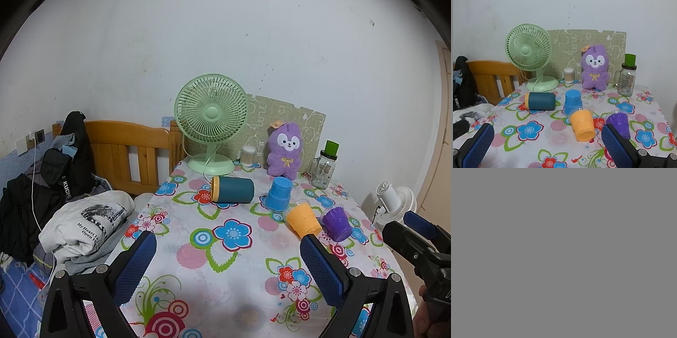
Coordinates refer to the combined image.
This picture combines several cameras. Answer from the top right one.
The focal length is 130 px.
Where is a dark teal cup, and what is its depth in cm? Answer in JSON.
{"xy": [541, 101], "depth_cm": 47.4}
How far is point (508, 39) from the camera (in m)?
0.542
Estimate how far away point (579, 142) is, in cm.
33.0
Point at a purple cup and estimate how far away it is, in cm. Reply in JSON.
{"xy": [619, 124], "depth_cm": 29.5}
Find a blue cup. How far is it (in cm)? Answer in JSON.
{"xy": [572, 101], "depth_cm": 41.4}
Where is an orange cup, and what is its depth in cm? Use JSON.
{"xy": [582, 125], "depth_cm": 32.3}
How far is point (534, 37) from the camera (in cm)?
50.8
